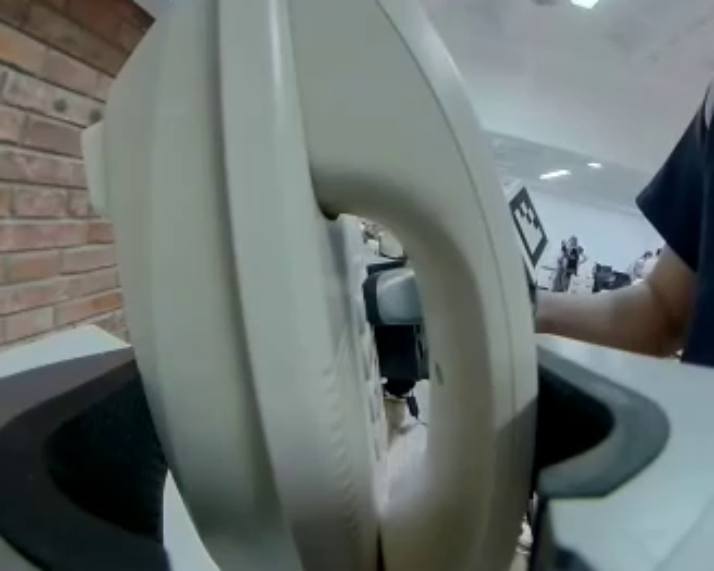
What depth would a depth sensor at the camera report for the surface at [419, 164]? Tell me briefly. About 6.4 cm.
Locate the handset and estimate the distance from the camera (centimeters). [288, 347], 7.0 cm
